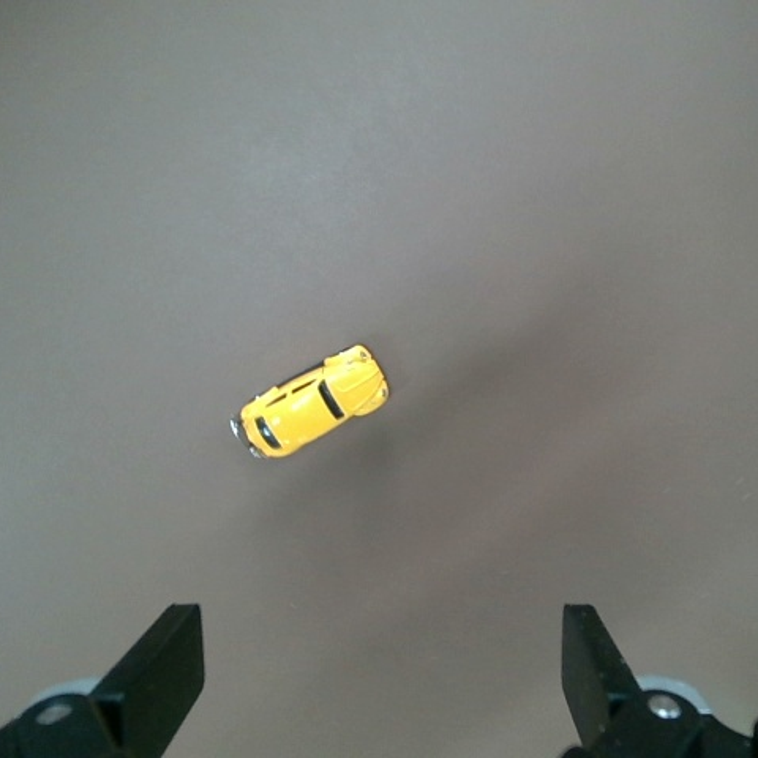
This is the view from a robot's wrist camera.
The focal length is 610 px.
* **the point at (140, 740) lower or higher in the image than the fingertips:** lower
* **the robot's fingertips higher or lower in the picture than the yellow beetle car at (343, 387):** lower
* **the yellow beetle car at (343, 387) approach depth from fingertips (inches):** 10.6
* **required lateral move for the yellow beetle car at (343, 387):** left
